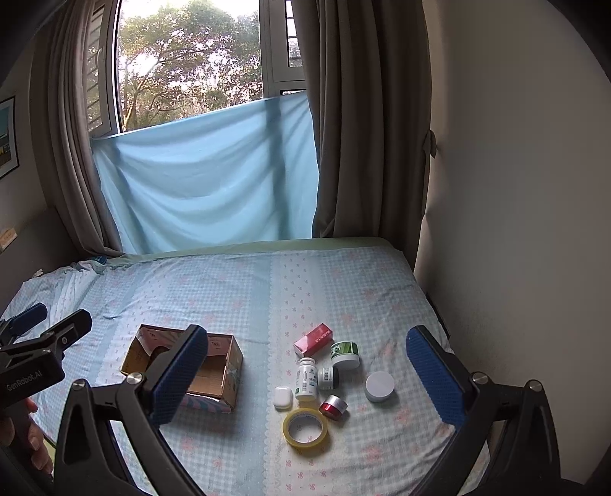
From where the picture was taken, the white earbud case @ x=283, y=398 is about 19.2 inches away.
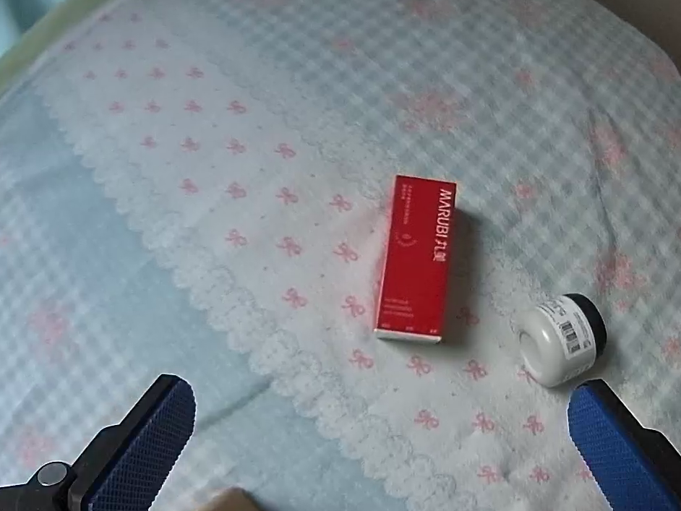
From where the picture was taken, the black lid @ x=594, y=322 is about 10.2 inches away.
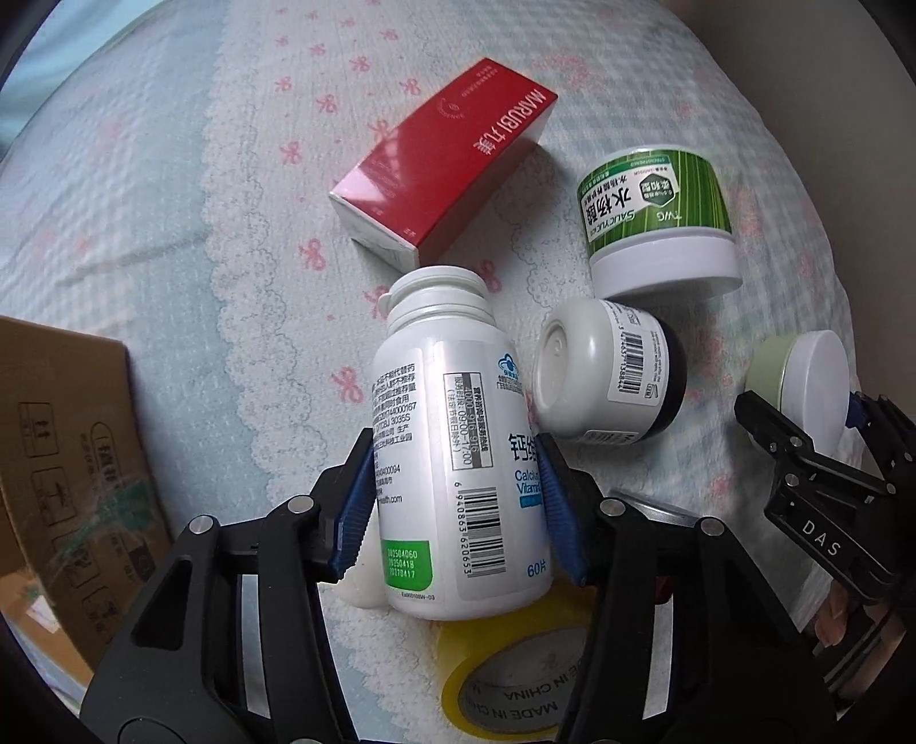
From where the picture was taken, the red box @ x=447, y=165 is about 4.6 inches away.
